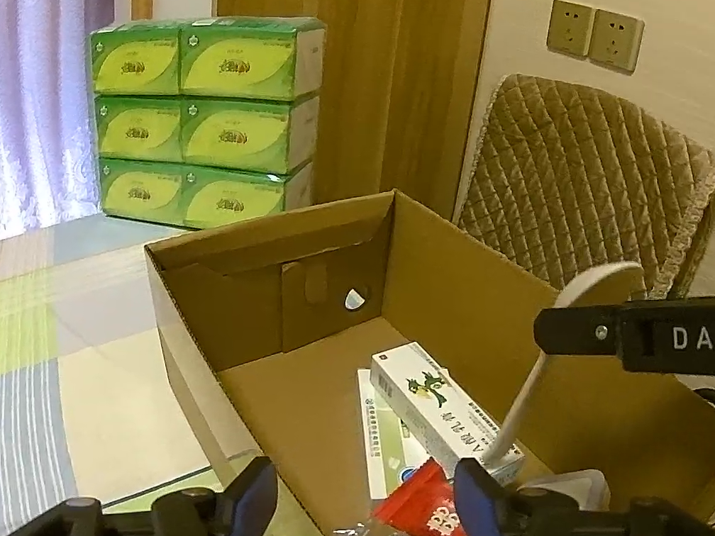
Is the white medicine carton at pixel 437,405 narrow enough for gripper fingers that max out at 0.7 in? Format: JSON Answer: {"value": false}
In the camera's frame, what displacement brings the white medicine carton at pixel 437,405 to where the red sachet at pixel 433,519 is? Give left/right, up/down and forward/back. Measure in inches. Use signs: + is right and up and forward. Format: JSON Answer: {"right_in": -0.5, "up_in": -1.8, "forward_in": -3.7}
